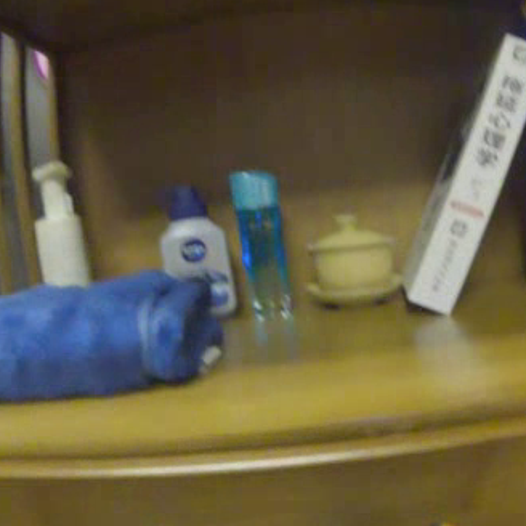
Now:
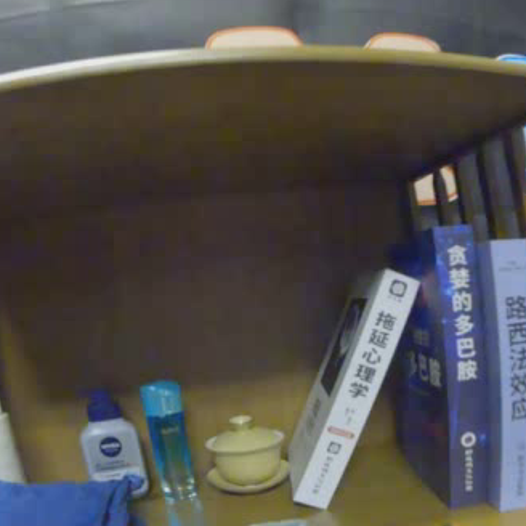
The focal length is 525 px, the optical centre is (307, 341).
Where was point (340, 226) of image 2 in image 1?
[453, 44]
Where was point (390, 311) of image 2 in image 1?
[516, 76]
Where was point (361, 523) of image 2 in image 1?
[493, 324]
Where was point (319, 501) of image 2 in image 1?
[441, 301]
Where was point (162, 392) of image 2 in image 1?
[255, 180]
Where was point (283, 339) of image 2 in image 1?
[395, 153]
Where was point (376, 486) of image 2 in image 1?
[508, 301]
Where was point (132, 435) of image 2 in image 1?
[219, 239]
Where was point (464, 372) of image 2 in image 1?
out of view
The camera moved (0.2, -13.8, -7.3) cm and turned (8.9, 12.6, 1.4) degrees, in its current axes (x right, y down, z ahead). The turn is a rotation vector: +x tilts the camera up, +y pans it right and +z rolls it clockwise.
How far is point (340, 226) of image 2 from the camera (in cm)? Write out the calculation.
Same point in image 1: (453, 44)
Lens distortion: too large to triangulate
Estimated depth ≈ 61.8 cm
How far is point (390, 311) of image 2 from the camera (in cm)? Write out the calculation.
Same point in image 1: (516, 76)
Lens distortion: too large to triangulate
Estimated depth ≈ 44.5 cm
